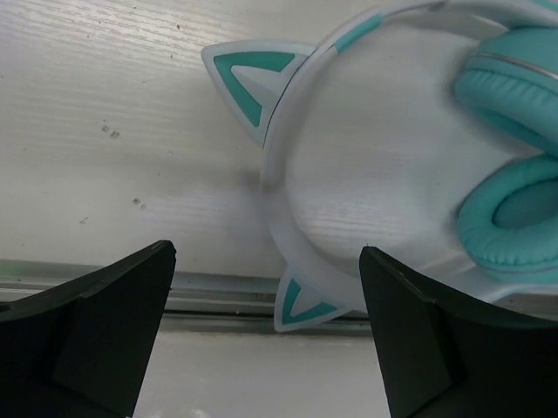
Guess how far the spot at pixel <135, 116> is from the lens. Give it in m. Approx. 0.180 meters.
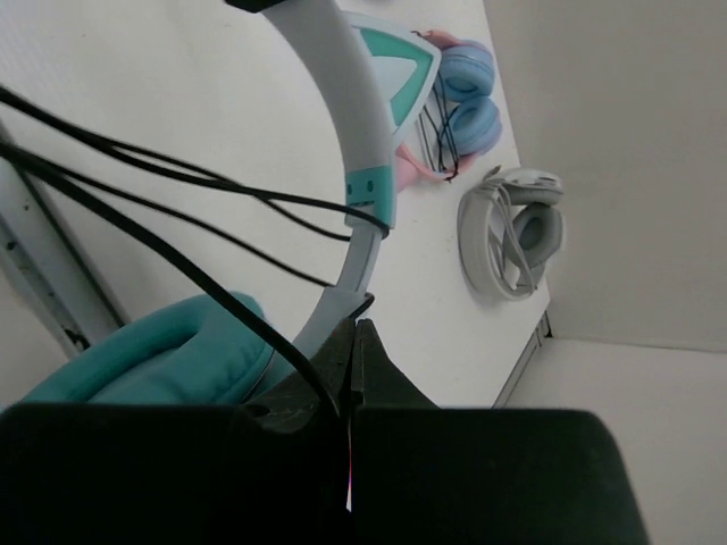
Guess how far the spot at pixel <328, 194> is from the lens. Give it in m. Approx. 0.451 meters.
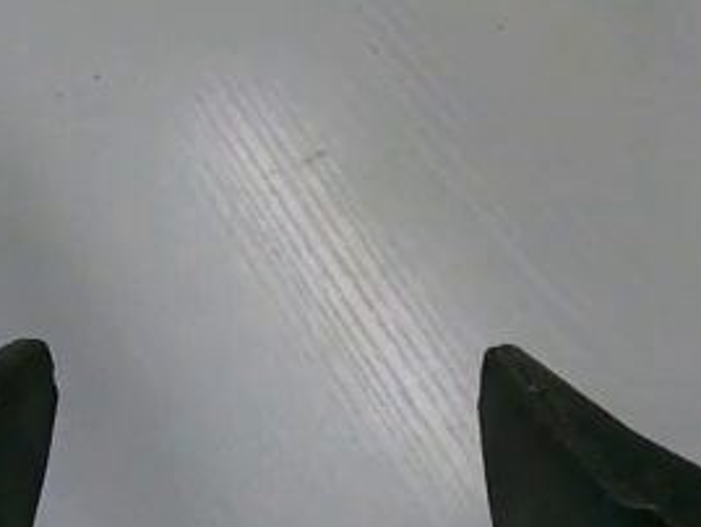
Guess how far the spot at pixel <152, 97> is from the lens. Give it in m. Approx. 0.337 meters.
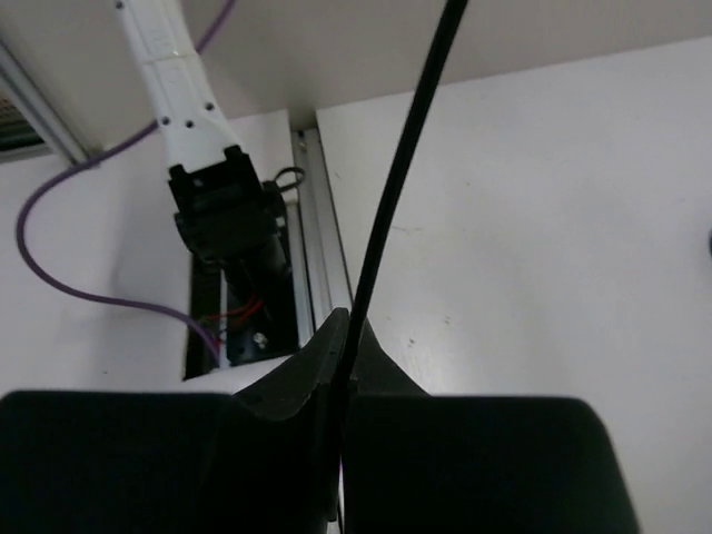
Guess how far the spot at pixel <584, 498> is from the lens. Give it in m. Approx. 0.029 meters.
